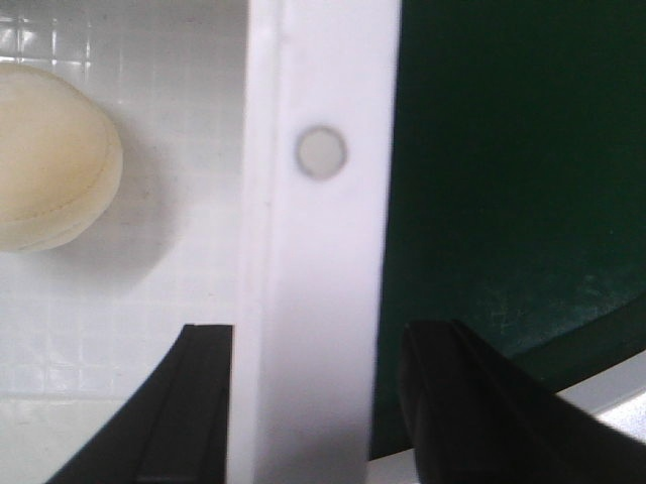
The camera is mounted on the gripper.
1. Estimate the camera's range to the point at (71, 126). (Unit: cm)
Roughly 21.5 centimeters.
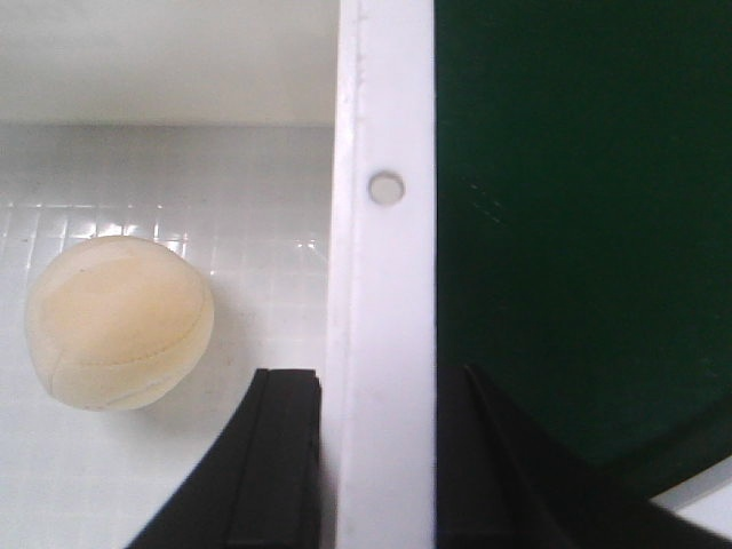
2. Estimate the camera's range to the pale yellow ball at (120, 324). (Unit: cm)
Roughly 24.6 centimeters.
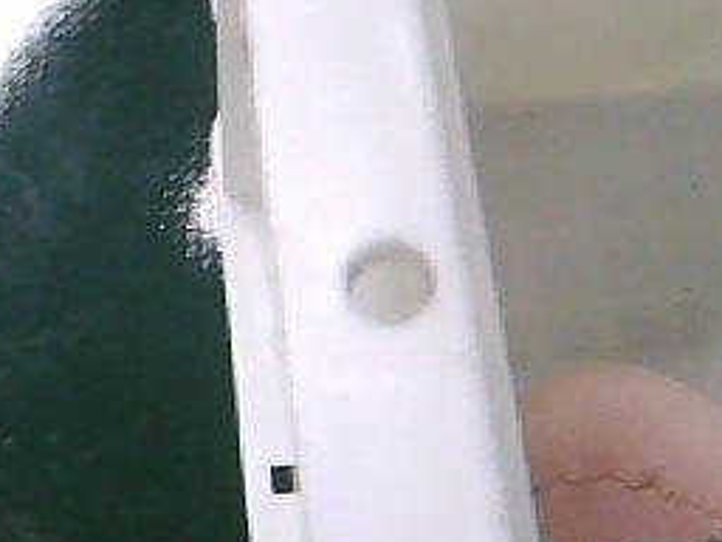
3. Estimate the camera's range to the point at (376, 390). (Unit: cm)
Roughly 9.9 centimeters.
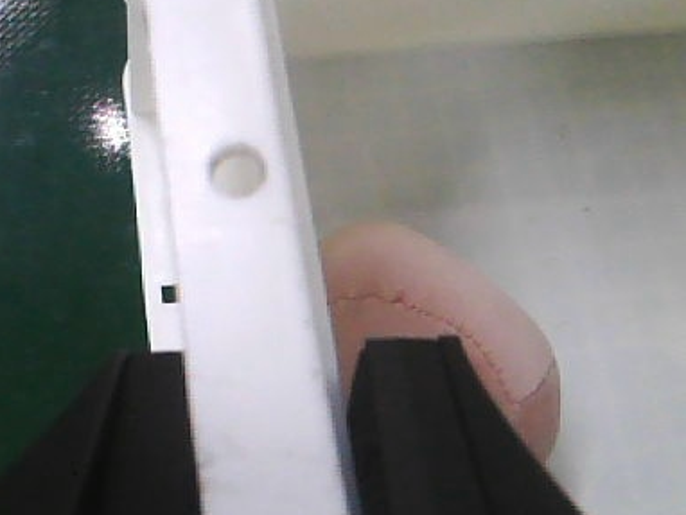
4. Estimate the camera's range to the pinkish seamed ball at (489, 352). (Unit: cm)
Roughly 25.0 centimeters.
